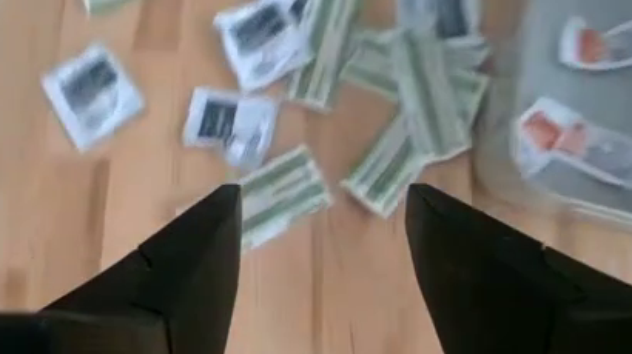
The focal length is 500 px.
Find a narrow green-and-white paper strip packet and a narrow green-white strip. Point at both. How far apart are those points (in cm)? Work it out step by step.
Narrow green-and-white paper strip packet: pixel (330, 14), depth ≈ 32.0 cm
Narrow green-white strip: pixel (392, 163), depth ≈ 29.9 cm
Difference across the image ≈ 10.0 cm
Depth difference = 32.0 - 29.9 = 2.1 cm
Distance = √(difference across the image² + depth difference²) = √(10.0² + 2.1²) = 10.2 cm
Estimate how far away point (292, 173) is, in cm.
30.0
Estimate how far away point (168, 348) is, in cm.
5.9
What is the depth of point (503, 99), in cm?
30.4
